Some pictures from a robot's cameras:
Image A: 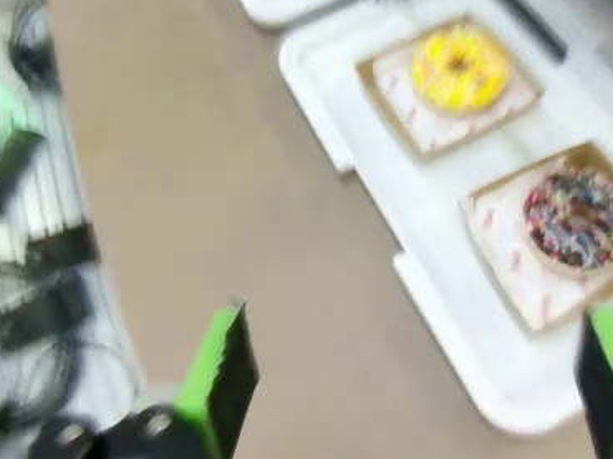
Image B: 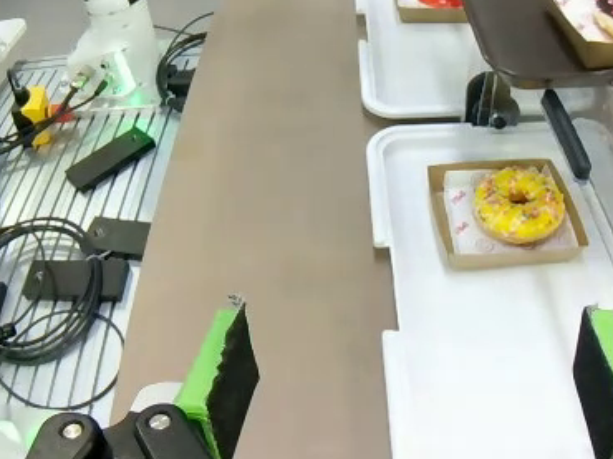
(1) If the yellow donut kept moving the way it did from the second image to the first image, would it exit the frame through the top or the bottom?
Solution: the top
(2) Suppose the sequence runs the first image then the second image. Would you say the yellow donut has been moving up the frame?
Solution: no
